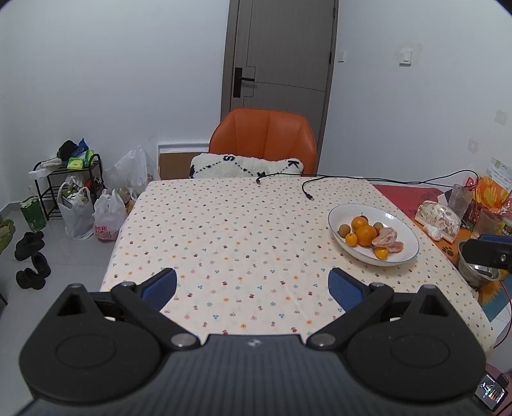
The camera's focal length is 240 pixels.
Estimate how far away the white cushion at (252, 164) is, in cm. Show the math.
Real size ≈ 46.6 cm
Edge pixels: (190, 166), (302, 164)
Size in the image = √((302 - 190)² + (166 - 164)²) = 112 px
Distance = focal length × real size / size in the image = 240 × 46.6 / 112 = 99.9 cm
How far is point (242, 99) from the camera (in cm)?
164.4
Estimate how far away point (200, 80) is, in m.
1.513
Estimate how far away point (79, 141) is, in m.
1.478
